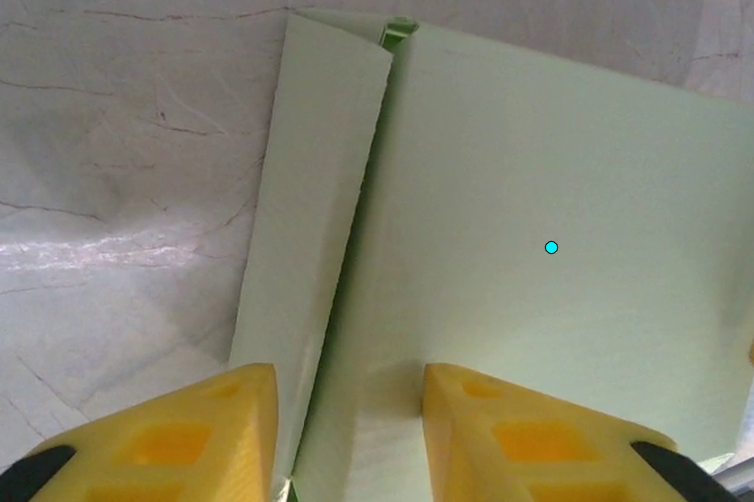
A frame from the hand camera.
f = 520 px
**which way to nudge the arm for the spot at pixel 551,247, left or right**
Right.

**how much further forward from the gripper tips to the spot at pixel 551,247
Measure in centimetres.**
2.0 cm.

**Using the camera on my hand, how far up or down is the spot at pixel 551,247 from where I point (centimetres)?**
Up: 1.8 cm.

